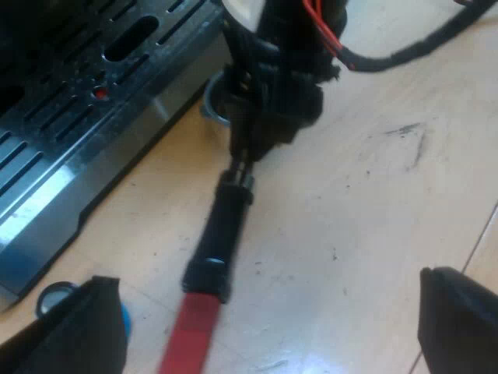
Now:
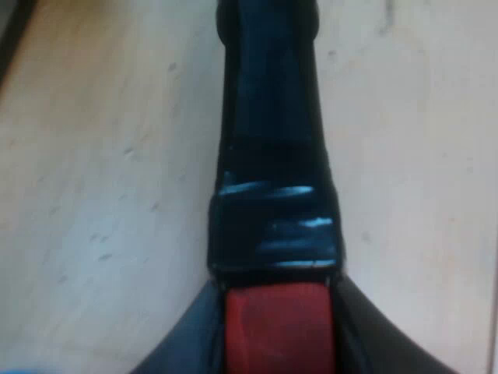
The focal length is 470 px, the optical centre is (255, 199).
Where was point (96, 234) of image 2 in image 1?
[184, 230]
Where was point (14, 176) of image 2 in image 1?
[151, 183]
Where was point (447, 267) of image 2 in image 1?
[393, 324]
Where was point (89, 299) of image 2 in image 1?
[167, 265]
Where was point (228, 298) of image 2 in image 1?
moved
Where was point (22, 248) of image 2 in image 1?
[141, 224]
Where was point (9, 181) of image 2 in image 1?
[147, 185]
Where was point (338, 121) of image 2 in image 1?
[354, 211]
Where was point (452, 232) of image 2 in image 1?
[405, 304]
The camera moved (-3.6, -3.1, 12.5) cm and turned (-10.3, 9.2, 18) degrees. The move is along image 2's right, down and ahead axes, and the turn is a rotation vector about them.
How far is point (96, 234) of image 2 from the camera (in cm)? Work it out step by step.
Match in image 1: (184, 230)
Lens distortion: small
With the camera's turn undone = (184, 230) rotated by (10.3, -9.2, -18) degrees = (106, 179)
Shift in y = 179 - 234 = -55 px
Pixels from centre = 179 - 199 = -20 px
Depth = (focal length * move down - pixels from centre * move ahead) / shift = (470 * (-3.1) - (-20) * 12.5) / (-55) = (-1457 - (-250)) / (-55) = -1207 / (-55) = 21.9 cm
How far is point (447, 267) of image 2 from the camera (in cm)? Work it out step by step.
Match in image 1: (393, 324)
Lens distortion: small
With the camera's turn undone = (393, 324) rotated by (10.3, -9.2, -18) degrees = (330, 201)
Shift in x = 330 - 447 = -117 px
Pixels from centre = 330 - 255 = 75 px
Depth = (focal length * move right - pixels from centre * move ahead) / shift = (470 * (-3.6) - 75 * 12.5) / (-117) = (-1692 - 937.5) / (-117) = -2629.5 / (-117) = 22.5 cm
